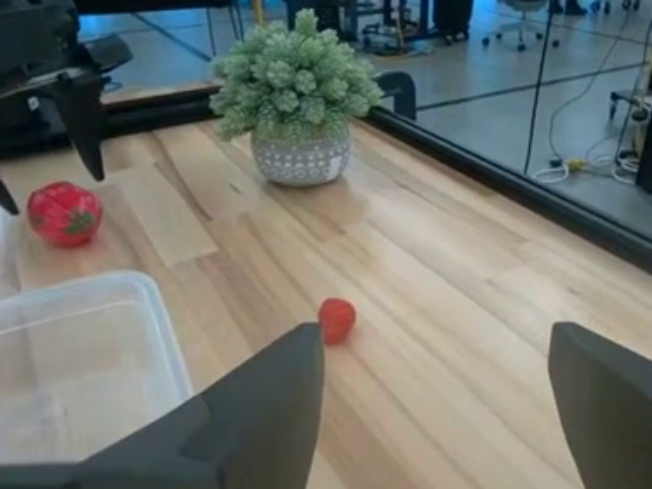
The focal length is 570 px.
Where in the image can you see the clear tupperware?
(14, 361)

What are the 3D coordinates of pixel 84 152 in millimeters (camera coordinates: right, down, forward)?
(-186, -72, 464)

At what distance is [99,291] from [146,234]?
0.159 m

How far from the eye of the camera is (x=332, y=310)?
34.6 centimetres

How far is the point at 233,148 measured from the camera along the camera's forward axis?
0.632m

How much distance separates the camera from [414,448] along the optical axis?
0.276m

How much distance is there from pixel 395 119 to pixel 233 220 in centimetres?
26.3

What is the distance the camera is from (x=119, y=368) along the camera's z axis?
342 mm

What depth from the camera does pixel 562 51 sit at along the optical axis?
390.5cm

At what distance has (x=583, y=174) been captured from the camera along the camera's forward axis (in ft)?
7.903

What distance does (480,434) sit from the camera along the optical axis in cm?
28.0

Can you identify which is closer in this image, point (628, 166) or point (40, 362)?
point (40, 362)

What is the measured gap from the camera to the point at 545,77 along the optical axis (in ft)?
11.878

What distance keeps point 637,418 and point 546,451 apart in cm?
22.1

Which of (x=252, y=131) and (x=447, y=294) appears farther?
(x=252, y=131)

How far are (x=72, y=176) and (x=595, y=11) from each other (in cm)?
459.0

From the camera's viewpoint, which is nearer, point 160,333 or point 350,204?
point 160,333

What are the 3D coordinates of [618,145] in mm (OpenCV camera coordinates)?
(1456, -495, 2650)
